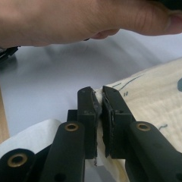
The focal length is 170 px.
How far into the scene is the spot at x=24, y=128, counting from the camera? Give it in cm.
Approximately 15.3 centimetres
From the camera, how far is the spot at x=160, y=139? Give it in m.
Approximately 0.063 metres
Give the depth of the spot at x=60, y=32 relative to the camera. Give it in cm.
Approximately 12.4 centimetres
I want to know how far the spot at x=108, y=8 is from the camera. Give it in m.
Approximately 0.109 metres
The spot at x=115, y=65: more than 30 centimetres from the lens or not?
No
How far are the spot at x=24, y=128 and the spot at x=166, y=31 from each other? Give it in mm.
Approximately 143 millimetres
